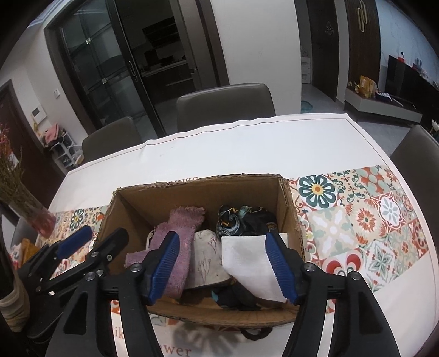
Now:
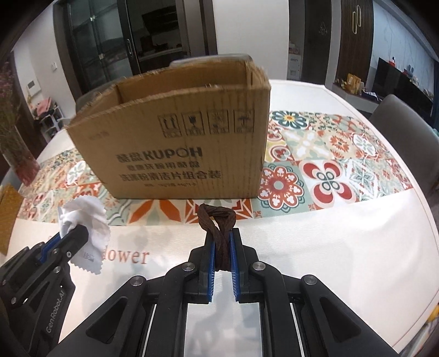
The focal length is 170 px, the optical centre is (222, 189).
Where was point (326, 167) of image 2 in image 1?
[348, 262]
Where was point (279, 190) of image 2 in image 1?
hidden
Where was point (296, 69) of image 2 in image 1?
[306, 72]
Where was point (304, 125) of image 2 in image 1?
[333, 198]
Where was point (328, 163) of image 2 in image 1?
[351, 255]
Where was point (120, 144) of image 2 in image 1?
[153, 308]
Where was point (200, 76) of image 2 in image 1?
[219, 193]
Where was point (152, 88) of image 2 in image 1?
[162, 200]
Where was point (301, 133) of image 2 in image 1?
[329, 215]
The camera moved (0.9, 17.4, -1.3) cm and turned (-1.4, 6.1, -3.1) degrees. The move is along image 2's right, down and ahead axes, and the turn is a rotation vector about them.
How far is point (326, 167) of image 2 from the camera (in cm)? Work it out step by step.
Match in image 1: (348, 262)
Lens distortion: too large to triangulate
Depth by eye ≈ 25.8 cm
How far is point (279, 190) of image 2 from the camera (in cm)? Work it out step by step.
Match in image 1: hidden, so can't triangulate
Depth by eye ≈ 23.7 cm
